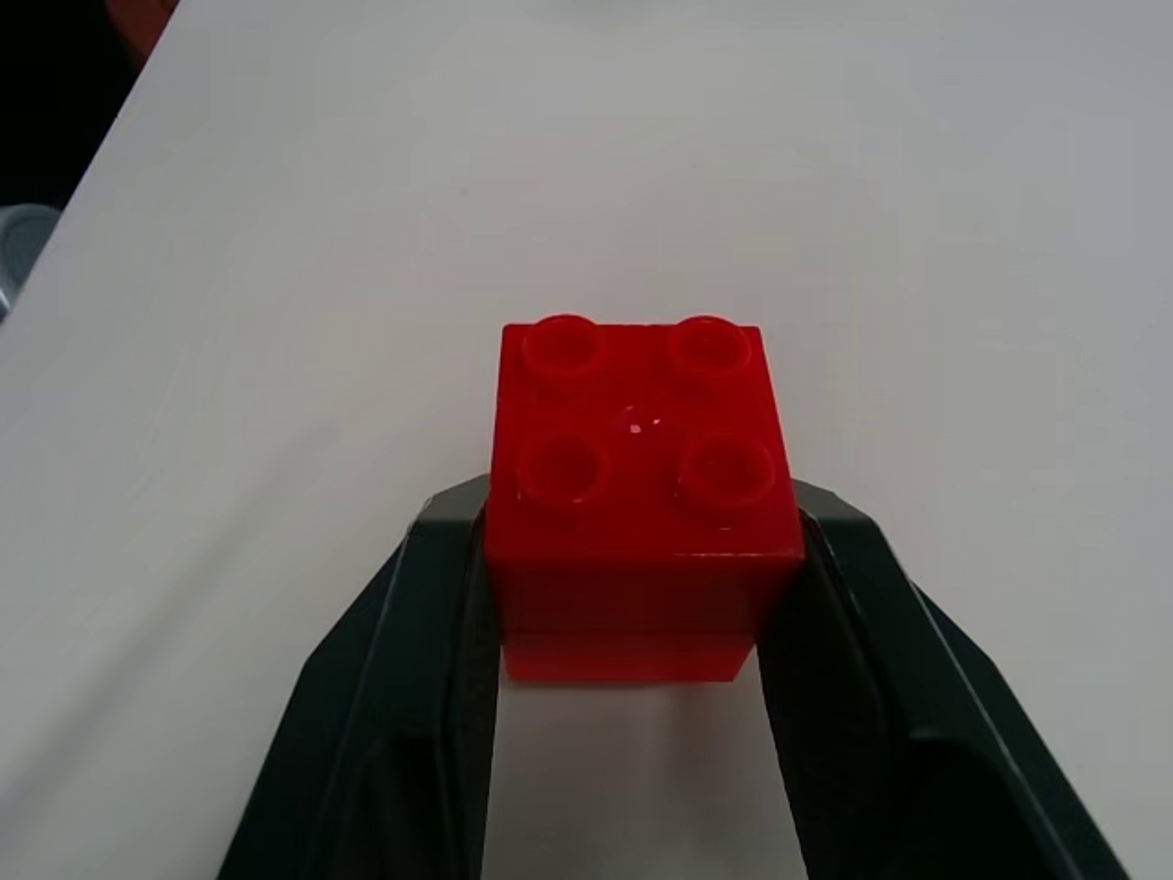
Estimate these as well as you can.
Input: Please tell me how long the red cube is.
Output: Taking its longest dimension, the red cube measures about 44 mm.
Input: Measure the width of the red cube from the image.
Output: Side to side, the width of the red cube is about 31 mm.
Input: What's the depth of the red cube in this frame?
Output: The estimated depth of the red cube from the camera is 73 mm.
